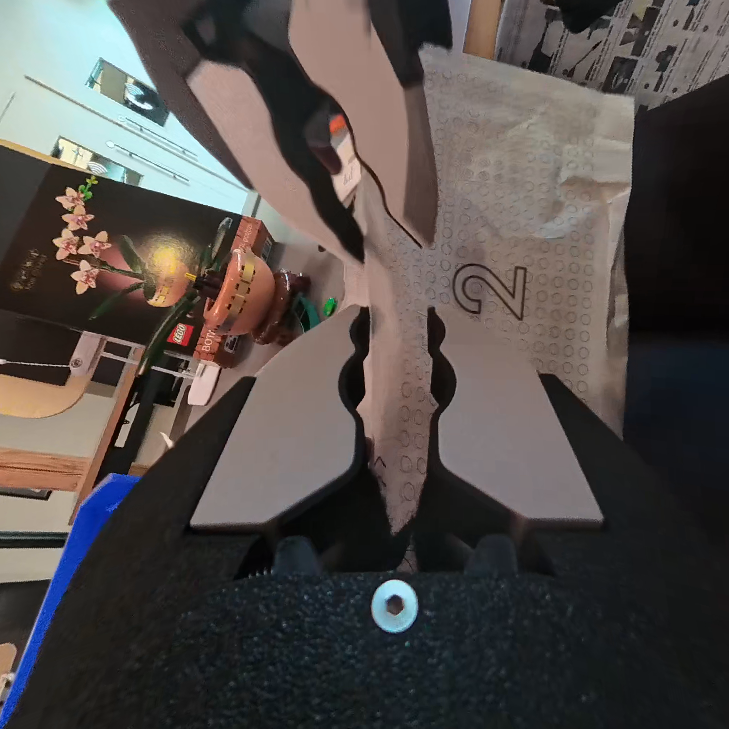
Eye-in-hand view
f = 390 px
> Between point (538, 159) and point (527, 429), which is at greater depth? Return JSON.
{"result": "point (538, 159)"}
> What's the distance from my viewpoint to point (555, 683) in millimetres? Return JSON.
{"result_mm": 44}
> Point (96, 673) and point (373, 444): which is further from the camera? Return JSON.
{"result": "point (373, 444)"}
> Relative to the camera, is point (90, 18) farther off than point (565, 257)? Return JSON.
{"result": true}
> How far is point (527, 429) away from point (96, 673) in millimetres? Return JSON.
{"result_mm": 74}
